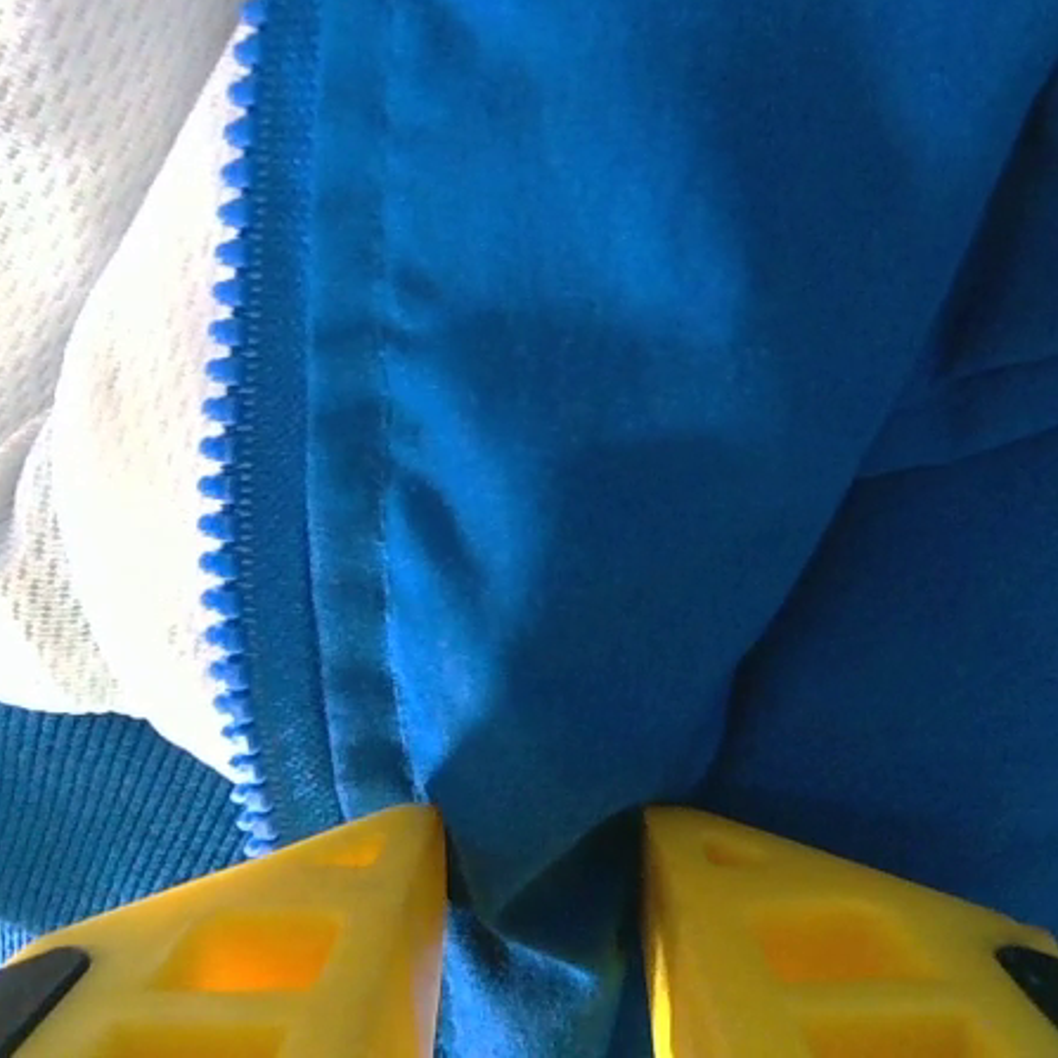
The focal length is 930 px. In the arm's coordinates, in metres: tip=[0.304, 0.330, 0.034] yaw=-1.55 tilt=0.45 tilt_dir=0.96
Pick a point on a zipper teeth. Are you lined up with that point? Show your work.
Zipper teeth: pixel (230, 668)
Going straight down, the gripper lands at: (543, 851)
Error right in the picture ≈ -0.027 m
Error up in the picture ≈ 0.021 m
Picture right, in the arm's axes = (cos(yaw), sin(yaw)) = (cos(-1.55), sin(-1.55)) = (0.021, -1.000)
Picture up, in the arm's axes = (-sin(yaw), cos(yaw)) = (1.000, 0.021)
Move = error right * picture right + error up * picture up = -0.027 * (0.021, -1.000) + 0.021 * (1.000, 0.021) = (0.020, 0.027) m
New position = tip + move = (0.304, 0.330) + (0.020, 0.027) = (0.324, 0.357) m
Length of the move = sqrt(0.020^2 + 0.027^2) = 0.034 m
Lined up (within 0.02 m)? 0.034 >= 0.02, so no
